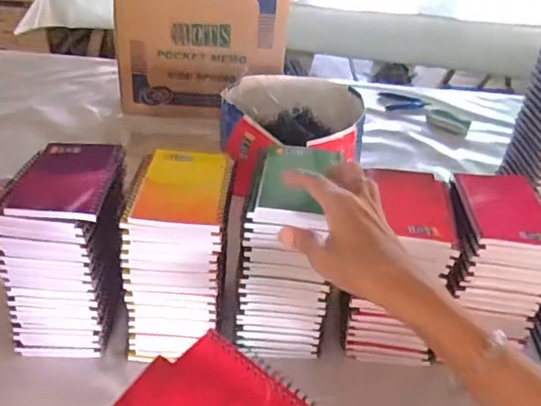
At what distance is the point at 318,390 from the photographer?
2.045 ft

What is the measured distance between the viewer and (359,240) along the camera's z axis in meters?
0.38

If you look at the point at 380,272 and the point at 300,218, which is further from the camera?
the point at 300,218

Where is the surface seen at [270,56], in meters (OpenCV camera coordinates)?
(-0.001, -0.259, 0.961)

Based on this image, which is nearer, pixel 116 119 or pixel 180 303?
pixel 180 303

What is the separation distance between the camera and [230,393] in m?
0.35

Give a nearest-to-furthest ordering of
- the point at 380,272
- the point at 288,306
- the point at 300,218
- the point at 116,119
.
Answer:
the point at 380,272 → the point at 300,218 → the point at 288,306 → the point at 116,119

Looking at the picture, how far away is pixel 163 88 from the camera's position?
983 millimetres

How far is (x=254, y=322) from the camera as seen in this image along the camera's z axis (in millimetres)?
567

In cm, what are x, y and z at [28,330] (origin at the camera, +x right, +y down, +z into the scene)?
(-24.5, 13.0, 55.2)

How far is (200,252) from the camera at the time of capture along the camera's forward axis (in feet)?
1.63

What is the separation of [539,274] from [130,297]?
1.305 feet

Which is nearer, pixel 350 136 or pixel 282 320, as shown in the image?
pixel 282 320

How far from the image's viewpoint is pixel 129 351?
1.866 feet

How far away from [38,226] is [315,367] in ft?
1.10

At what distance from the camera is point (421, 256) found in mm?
519

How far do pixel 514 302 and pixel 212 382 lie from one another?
0.34 meters

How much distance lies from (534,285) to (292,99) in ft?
1.57

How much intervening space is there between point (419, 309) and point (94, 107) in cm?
83.5

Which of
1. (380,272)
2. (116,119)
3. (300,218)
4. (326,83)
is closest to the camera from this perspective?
(380,272)

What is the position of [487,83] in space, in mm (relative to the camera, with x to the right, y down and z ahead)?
(978, -536, 2453)

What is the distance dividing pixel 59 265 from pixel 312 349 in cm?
27.1

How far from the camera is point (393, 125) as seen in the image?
106.7 cm
